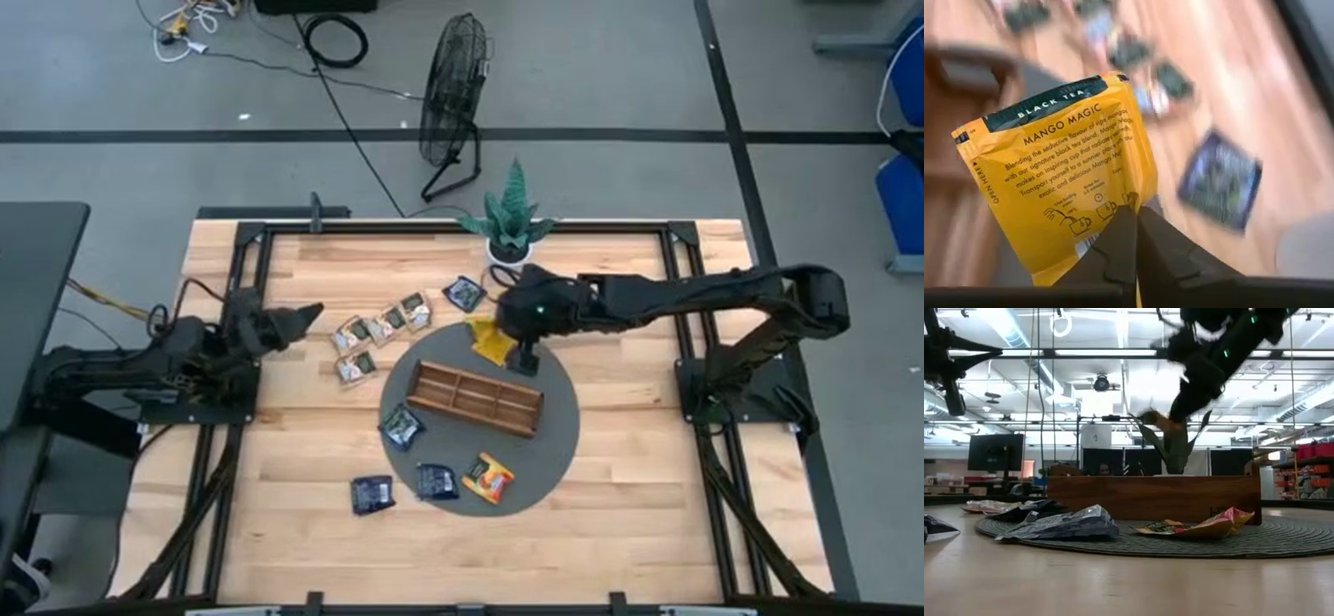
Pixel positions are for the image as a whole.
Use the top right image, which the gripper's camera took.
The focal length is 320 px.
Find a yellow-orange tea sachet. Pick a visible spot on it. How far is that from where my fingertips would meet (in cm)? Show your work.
Where the fingertips would meet: at (1133, 220), depth ≈ 10.9 cm
Yellow-orange tea sachet: at (1059, 165), depth ≈ 10.1 cm
Forward = object depth - fingertip depth = 10.1 - 10.9 = -0.8 cm
Right of the fingertips ≈ -2.4 cm
Down from the fingertips ≈ -1.9 cm
Distance = √(forward² + right² + down²) = √((-0.8)² + (-2.4)² + (-1.9)²) = 3.2 cm
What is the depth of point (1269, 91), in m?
0.336
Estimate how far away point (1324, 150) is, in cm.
31.8
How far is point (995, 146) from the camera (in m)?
0.096
